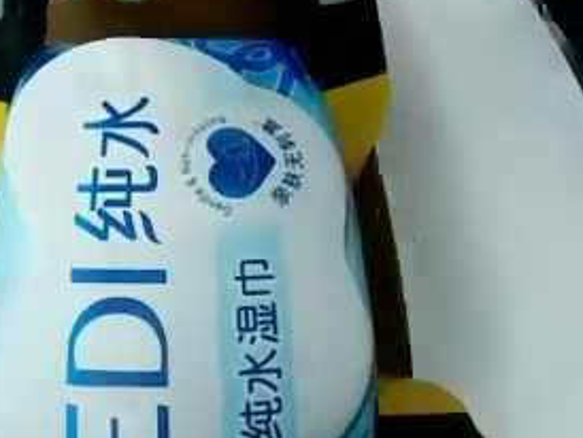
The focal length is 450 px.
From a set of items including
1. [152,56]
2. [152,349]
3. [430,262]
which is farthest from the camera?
[430,262]

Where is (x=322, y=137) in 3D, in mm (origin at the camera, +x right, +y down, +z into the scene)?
(7, -18, 98)

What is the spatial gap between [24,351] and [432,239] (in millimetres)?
210

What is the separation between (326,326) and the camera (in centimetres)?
8.1

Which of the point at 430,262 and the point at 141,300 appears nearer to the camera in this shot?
the point at 141,300

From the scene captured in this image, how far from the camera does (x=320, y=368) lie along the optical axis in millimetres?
78

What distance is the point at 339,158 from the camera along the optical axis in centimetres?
9.9

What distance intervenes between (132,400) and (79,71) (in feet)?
0.234

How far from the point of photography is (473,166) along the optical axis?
25.4 cm

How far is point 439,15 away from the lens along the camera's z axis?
300mm

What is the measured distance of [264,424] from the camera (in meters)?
0.070

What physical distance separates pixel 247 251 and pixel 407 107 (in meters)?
0.213

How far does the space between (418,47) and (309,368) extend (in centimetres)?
26.5

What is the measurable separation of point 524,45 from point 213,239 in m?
0.328

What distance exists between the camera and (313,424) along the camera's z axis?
73 millimetres

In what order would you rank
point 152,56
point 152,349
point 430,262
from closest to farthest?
point 152,349, point 152,56, point 430,262

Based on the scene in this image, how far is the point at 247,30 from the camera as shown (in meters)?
0.191

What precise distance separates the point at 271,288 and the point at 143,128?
0.133 ft

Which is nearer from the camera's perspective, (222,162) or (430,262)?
(222,162)

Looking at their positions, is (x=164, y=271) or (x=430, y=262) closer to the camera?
(x=164, y=271)

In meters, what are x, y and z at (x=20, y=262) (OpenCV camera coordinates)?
(-0.048, 0.009, 0.069)

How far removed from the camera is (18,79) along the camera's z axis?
3.37 inches

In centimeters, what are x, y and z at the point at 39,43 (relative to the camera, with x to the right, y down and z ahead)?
(-5.8, -4.2, 8.9)
